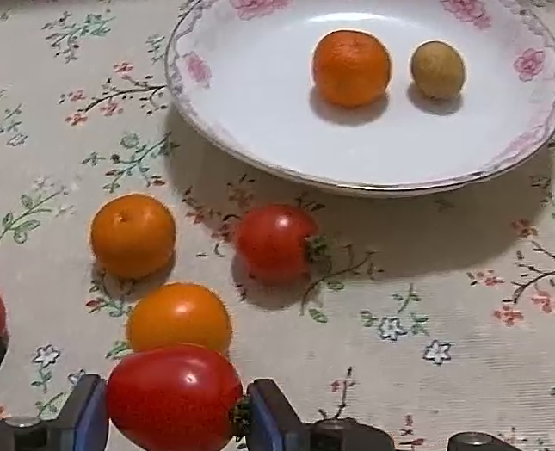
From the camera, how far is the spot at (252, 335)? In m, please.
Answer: Depth: 0.22 m.
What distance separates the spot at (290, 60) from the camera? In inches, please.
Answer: That's 12 in.
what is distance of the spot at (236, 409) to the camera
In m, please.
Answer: Roughly 0.14 m.
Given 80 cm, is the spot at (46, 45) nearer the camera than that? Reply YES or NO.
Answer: YES
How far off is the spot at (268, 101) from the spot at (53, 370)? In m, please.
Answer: roughly 0.16 m
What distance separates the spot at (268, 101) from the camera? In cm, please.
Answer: Close to 30 cm.
